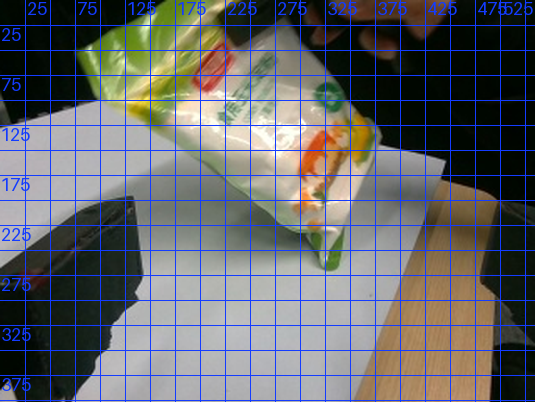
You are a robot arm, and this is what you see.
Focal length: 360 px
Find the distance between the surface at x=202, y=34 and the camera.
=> 24.2 centimeters
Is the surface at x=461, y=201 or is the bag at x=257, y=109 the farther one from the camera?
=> The surface at x=461, y=201
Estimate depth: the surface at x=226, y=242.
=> 29.3 centimeters
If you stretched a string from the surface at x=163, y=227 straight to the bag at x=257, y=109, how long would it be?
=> 12.9 centimeters
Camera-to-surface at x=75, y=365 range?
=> 6.7 centimeters
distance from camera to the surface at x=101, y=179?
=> 36.7 centimeters
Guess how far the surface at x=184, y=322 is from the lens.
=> 22.5 centimeters
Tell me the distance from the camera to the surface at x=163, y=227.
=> 30.5 centimeters
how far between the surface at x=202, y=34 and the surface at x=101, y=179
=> 19.8 centimeters
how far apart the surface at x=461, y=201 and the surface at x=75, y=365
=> 41.5 centimeters
